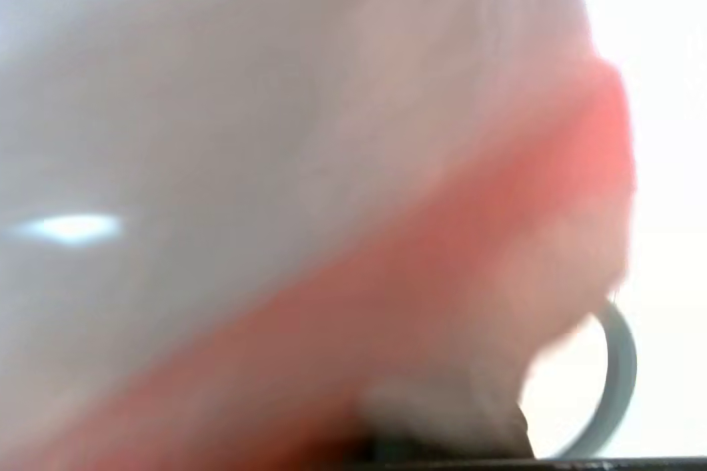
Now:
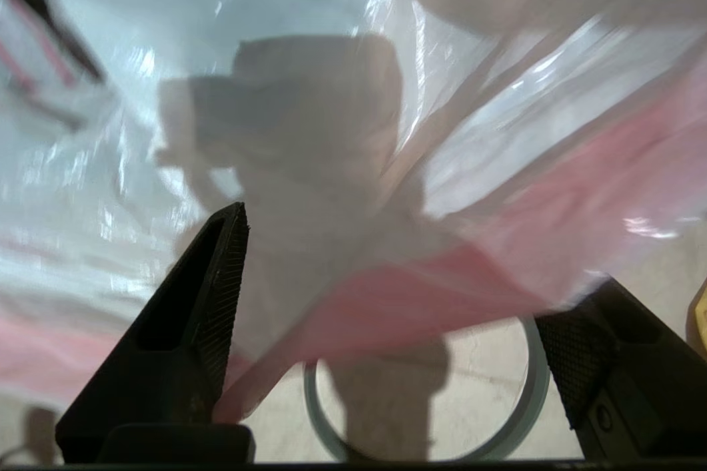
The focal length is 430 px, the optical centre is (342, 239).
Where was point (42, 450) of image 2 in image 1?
out of view
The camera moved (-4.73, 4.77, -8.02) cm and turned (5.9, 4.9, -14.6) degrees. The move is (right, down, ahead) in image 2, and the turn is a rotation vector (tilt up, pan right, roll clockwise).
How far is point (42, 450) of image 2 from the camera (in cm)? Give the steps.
Match in image 1: out of view, so can't triangulate
Depth by eye ≈ 43.1 cm
